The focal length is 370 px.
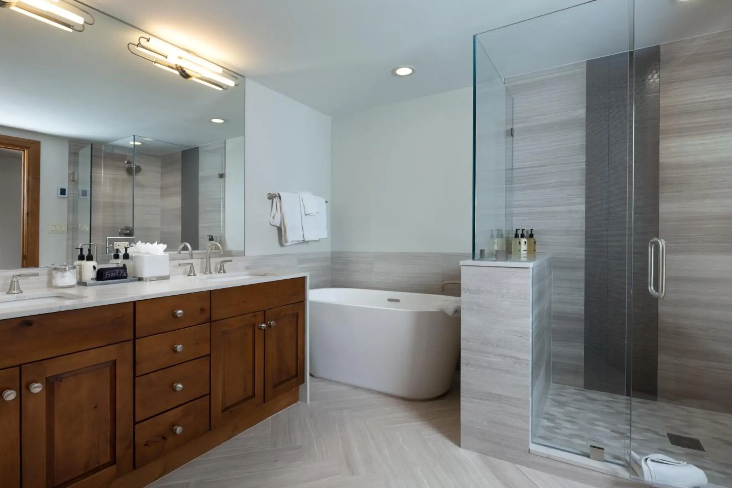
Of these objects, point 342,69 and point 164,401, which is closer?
point 164,401

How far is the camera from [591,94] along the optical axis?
90.8 inches

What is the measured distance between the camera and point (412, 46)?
2.36m

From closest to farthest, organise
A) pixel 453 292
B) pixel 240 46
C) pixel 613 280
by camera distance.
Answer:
pixel 613 280 → pixel 240 46 → pixel 453 292

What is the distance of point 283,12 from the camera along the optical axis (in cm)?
203

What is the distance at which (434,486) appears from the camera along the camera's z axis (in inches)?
63.0

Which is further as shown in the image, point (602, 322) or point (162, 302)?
point (602, 322)

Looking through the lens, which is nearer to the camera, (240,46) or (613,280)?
(613,280)

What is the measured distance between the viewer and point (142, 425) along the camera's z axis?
1.57 m

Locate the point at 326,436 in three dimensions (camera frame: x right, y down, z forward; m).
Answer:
(-0.22, 1.07, 2.05)

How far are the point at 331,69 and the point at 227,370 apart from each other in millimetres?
2092

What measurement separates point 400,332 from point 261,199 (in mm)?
1491

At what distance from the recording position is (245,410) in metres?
2.05

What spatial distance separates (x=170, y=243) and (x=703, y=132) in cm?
325

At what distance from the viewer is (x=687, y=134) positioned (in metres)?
2.09

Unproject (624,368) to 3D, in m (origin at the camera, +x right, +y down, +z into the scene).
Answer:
(1.41, 0.68, 1.95)

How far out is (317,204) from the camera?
11.0 feet

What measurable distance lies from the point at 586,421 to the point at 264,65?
117 inches

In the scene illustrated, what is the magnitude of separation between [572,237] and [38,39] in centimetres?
309

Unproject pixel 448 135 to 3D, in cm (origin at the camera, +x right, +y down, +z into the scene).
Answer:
(68, -89, 307)

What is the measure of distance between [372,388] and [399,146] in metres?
2.04

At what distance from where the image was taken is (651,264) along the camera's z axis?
1973mm

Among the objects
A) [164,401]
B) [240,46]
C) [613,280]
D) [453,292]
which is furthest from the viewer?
[453,292]
